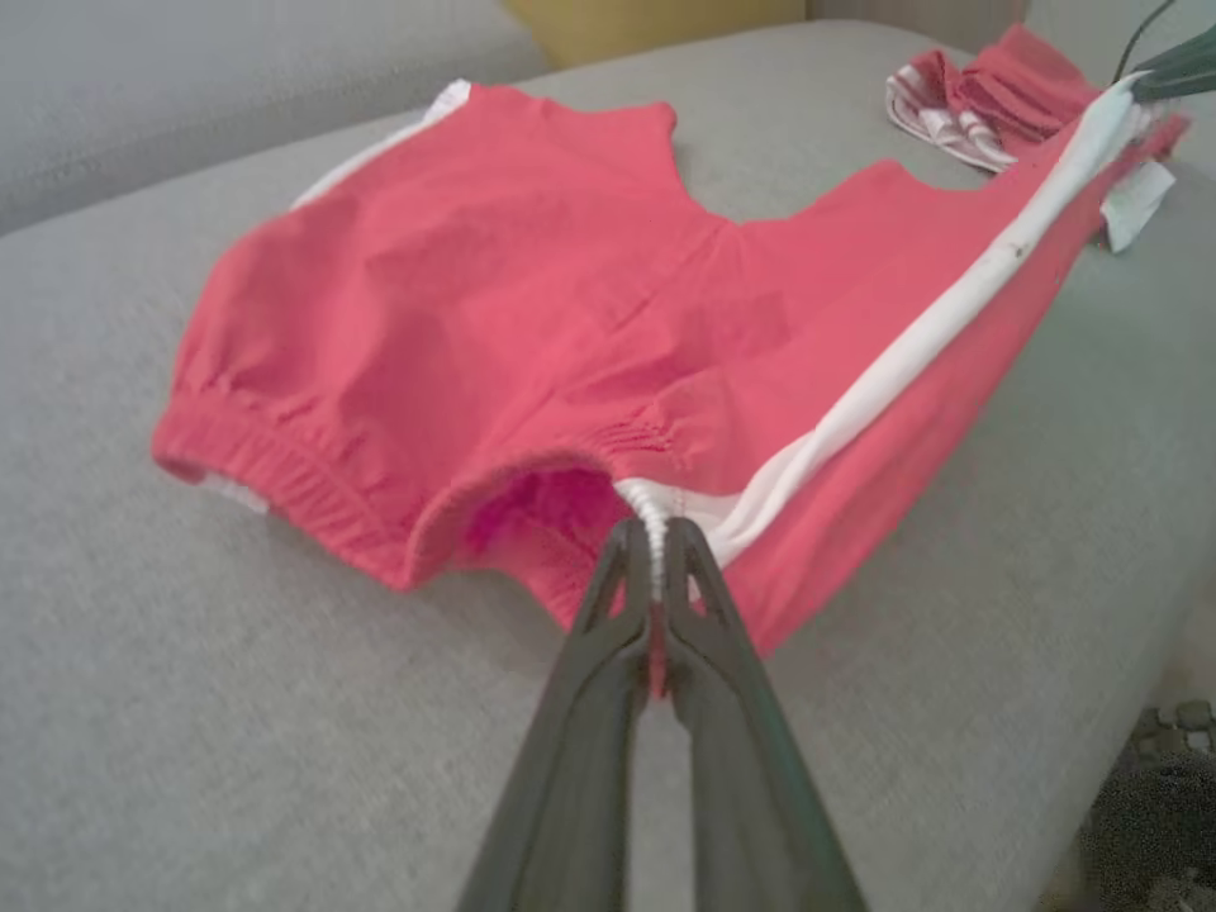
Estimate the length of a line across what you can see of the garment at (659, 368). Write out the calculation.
Real size ≈ 23.0 cm
Edges: (175, 367), (1007, 369)
Size in pixels = √((1007 - 175)² + (369 - 367)²) = 832 px
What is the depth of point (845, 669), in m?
0.197
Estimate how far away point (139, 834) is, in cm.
14.4
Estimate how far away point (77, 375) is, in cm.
21.8
